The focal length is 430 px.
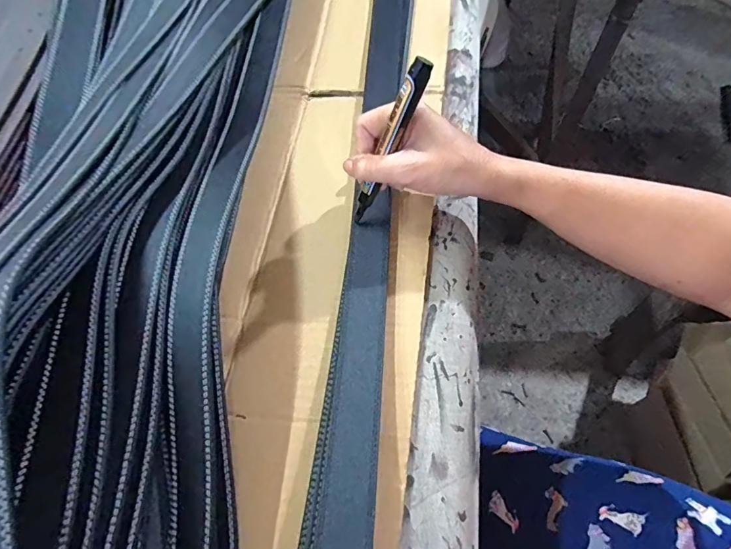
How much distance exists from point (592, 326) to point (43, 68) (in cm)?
122.6

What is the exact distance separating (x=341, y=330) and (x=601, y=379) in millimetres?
1026

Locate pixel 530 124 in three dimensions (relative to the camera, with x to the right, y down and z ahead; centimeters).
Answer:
(63.1, -56.9, 156.6)

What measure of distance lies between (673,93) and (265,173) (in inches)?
74.00

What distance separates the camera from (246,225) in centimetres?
41.6

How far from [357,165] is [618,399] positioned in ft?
3.545

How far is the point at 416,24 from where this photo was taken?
20.15 inches

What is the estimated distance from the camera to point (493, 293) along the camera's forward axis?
121.8 centimetres

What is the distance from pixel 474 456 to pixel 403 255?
166 mm

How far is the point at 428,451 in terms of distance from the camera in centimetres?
28.8

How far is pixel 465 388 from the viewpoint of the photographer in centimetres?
30.9

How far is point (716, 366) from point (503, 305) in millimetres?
578

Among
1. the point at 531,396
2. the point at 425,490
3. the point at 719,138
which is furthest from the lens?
the point at 719,138

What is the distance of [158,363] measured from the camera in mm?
290

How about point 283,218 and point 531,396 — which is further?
point 531,396

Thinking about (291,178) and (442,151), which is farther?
(291,178)

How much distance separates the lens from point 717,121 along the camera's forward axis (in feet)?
5.011

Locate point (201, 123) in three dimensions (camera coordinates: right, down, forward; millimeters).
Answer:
(-145, -135, 397)

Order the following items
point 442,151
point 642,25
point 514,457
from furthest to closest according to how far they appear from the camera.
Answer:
point 642,25 → point 514,457 → point 442,151

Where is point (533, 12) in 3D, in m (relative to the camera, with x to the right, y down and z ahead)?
(0.691, -1.073, 1.689)

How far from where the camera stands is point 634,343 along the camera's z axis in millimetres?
1099

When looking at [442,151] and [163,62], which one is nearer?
[442,151]

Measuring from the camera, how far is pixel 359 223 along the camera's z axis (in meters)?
0.374
